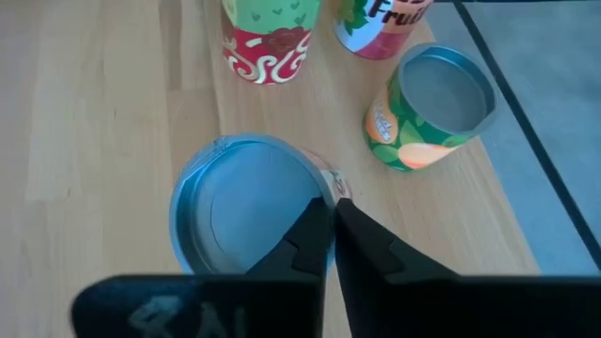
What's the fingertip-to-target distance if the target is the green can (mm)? 103
